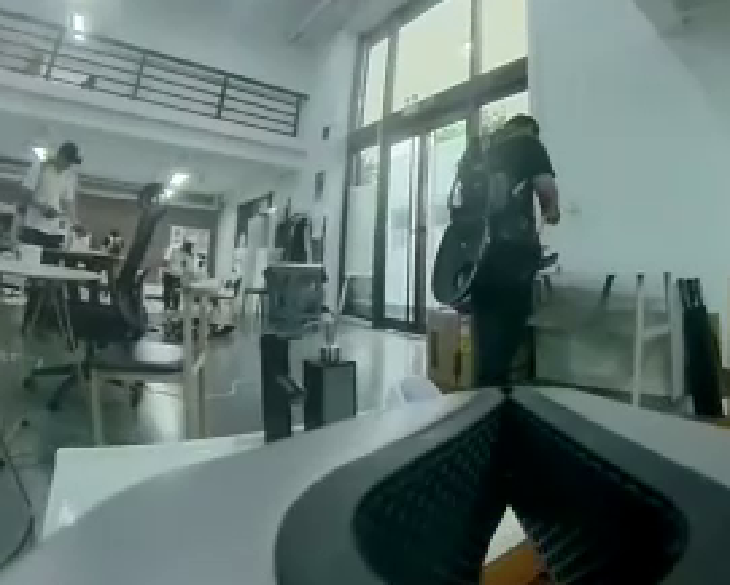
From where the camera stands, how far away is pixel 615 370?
2.227 meters

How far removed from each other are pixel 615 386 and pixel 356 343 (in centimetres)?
246.5

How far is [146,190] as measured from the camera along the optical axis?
212.5 centimetres

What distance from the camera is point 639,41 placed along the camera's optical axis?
6.389 feet

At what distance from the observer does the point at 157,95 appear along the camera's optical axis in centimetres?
531.0

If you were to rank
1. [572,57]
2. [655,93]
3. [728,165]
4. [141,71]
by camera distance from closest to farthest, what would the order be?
1. [728,165]
2. [655,93]
3. [572,57]
4. [141,71]

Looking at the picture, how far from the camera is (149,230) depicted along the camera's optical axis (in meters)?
2.170

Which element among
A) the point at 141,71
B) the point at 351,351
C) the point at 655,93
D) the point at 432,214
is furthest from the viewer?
the point at 141,71

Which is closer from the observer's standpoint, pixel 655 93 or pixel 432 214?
pixel 655 93

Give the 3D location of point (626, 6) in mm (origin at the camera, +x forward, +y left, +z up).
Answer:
(1982, -1752, 1997)

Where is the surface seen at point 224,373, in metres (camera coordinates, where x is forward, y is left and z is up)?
(2.944, 0.964, -0.563)

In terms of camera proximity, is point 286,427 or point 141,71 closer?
point 286,427

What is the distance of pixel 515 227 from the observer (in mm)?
1829

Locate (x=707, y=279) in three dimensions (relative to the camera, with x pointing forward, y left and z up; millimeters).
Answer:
(1813, -1925, -16)

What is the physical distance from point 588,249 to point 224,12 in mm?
6187

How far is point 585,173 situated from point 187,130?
519.3cm

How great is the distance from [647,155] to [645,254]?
66.3cm

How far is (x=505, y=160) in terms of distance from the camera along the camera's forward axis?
181.7 centimetres

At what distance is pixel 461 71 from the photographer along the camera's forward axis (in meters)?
3.889

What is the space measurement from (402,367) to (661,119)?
8.354 ft

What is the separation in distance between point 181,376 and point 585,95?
289.0 centimetres

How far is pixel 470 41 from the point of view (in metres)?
3.749

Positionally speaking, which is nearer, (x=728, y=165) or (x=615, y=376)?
(x=728, y=165)
